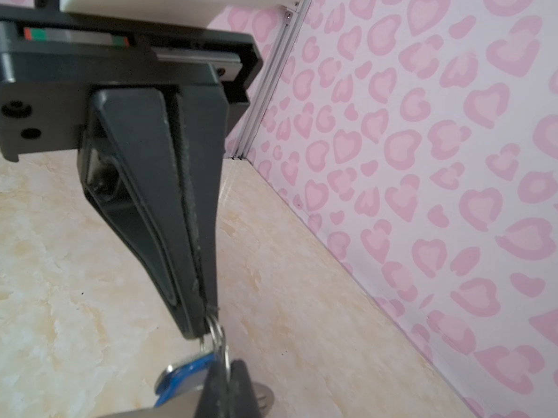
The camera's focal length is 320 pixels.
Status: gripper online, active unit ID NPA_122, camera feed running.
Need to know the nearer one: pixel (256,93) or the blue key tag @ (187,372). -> The blue key tag @ (187,372).
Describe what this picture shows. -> A dark robot gripper holds a metal ring with a blue tag above a beige marbled surface, beside a wall covered in pink hearts.
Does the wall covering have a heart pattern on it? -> Yes, it has hearts.
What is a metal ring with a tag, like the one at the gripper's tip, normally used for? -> Holding and labelling keys
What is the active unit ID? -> The active unit ID is NPA_122.
